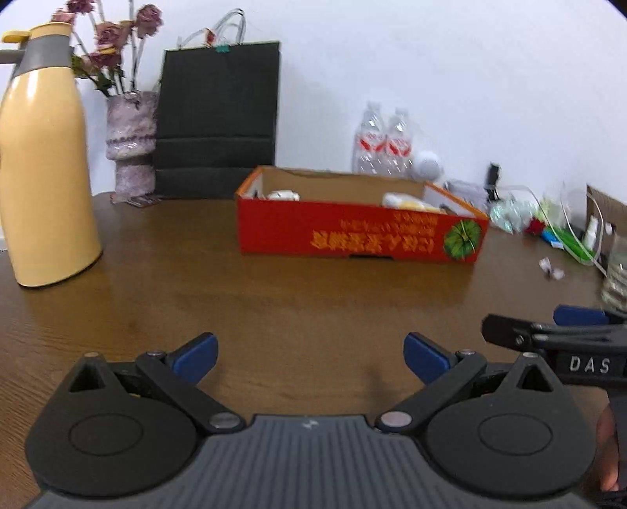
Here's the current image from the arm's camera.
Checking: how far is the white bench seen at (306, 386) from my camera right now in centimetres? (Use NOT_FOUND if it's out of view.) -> NOT_FOUND
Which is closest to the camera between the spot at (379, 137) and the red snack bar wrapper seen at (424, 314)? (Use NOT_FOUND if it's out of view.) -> NOT_FOUND
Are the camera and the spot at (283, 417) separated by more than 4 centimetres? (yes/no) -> Yes.
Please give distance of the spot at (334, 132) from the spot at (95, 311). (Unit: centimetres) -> About 59.7 centimetres.
